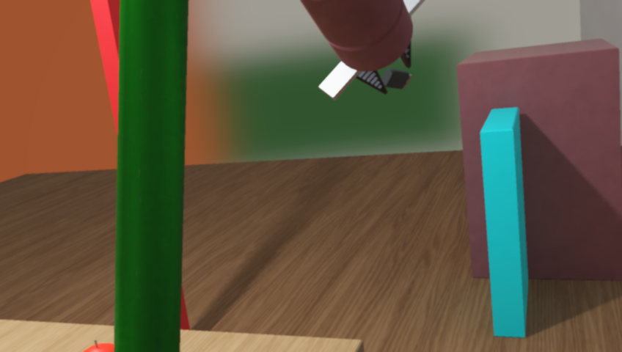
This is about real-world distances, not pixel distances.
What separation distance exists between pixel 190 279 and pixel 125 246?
248.5 cm

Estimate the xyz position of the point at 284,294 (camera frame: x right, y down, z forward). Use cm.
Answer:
(-10.9, 48.3, 254.2)

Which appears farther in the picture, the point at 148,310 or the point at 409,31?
the point at 409,31

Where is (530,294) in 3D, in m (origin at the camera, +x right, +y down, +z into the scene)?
(0.796, 0.429, 2.256)

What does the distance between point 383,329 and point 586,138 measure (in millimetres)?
978

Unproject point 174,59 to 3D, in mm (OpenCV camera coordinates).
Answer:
(-96, -82, 435)

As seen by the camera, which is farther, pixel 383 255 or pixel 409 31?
pixel 383 255

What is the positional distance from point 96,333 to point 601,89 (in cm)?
185.1

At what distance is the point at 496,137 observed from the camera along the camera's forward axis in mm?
1837

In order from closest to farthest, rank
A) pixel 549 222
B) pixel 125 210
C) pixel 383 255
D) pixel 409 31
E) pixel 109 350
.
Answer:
pixel 125 210, pixel 409 31, pixel 109 350, pixel 549 222, pixel 383 255

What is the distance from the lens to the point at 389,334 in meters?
2.097

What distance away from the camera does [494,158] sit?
185.3 cm

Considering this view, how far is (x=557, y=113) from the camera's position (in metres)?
2.201

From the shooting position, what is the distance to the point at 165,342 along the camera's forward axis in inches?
17.62

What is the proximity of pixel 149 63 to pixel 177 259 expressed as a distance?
0.460 feet

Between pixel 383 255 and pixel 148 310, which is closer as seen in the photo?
pixel 148 310

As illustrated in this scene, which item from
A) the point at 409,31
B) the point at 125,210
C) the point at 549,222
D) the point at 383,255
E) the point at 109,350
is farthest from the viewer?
the point at 383,255

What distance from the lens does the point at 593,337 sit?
1913mm

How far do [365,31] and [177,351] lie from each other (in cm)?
28.6

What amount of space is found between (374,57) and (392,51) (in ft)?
0.055

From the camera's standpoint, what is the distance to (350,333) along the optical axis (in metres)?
2.142

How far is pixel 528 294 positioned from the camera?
2.259 metres

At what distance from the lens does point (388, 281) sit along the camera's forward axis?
2.538 metres
